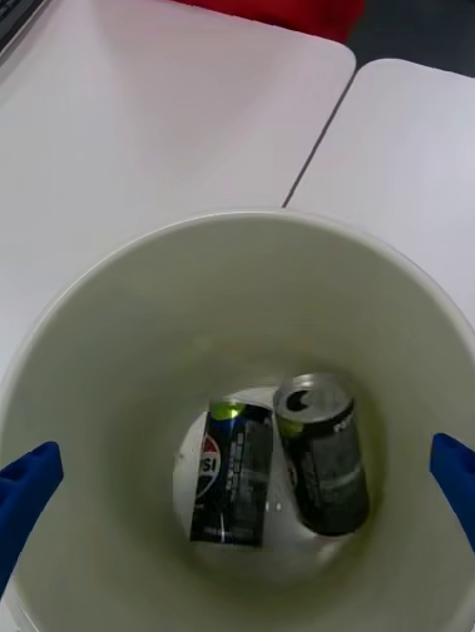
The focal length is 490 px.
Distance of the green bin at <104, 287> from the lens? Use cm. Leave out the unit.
23.9
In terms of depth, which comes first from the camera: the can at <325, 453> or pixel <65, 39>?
can at <325, 453>
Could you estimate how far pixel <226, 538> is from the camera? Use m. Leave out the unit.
0.323
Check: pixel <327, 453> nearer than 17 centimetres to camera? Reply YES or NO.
NO
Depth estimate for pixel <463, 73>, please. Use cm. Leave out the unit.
157.3
